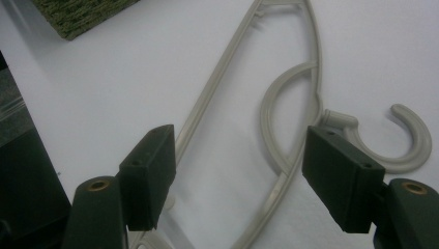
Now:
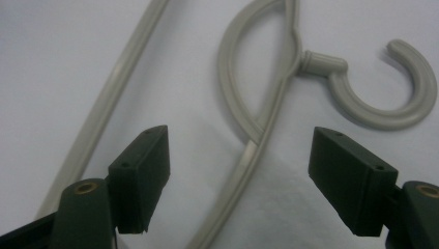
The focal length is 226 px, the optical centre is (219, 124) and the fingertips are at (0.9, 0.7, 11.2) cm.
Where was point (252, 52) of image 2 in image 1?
[285, 107]
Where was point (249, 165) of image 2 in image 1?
[280, 190]
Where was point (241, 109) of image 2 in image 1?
[275, 145]
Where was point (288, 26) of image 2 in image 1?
[312, 90]
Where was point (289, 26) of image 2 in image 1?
[313, 90]
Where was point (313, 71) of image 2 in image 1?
[331, 124]
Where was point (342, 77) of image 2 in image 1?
[353, 130]
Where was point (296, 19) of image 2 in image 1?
[319, 85]
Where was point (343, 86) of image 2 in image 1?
[354, 137]
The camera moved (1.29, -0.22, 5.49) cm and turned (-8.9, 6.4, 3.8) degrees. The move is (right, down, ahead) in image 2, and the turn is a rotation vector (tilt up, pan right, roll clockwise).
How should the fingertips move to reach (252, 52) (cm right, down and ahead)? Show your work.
Same point in image 1: (285, 107)
Lens distortion: small
With the camera's turn undone = (285, 107) rotated by (8.9, -6.4, -3.8) degrees = (257, 68)
Disparity in y = 68 - 52 = 16 px
Pixels from centre = 68 - 124 = -56 px
Depth = (focal length * move down - pixels from centre * move ahead) / disparity = (226 * (-0.22) - (-56) * 5.49) / 16 = (-49.72 - (-307.44)) / 16 = 257.72 / 16 = 16.1 cm
Right of the camera = (x - centre x) * depth / focal length = (252 - 219) * 16.1 / 226 = 2.4 cm
Down from the camera = (y - centre y) * depth / focal length = (52 - 124) * 16.1 / 226 = -5.1 cm
From the fingertips = (right, down, depth) - fingertips = (2.4, -5.1, 16.1) - (0.9, 0.7, 11.2) = (1.5, -5.8, 4.9) cm
Between the fingers? no
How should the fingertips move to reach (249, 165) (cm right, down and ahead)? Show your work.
Same point in image 1: (280, 190)
Lens distortion: small
With the camera's turn undone = (280, 190) rotated by (8.9, -6.4, -3.8) degrees = (255, 149)
Disparity in y = 149 - 165 = -16 px
Pixels from centre = 149 - 124 = 25 px
Depth = (focal length * move down - pixels from centre * move ahead) / disparity = (226 * (-0.22) - 25 * 5.49) / (-16) = (-49.72 - 137.25) / (-16) = -186.97 / (-16) = 11.7 cm
Right of the camera = (x - centre x) * depth / focal length = (249 - 219) * 11.7 / 226 = 1.6 cm
Down from the camera = (y - centre y) * depth / focal length = (165 - 124) * 11.7 / 226 = 2.1 cm
From the fingertips = (right, down, depth) - fingertips = (1.6, 2.1, 11.7) - (0.9, 0.7, 11.2) = (0.7, 1.4, 0.5) cm
Between the fingers? maybe
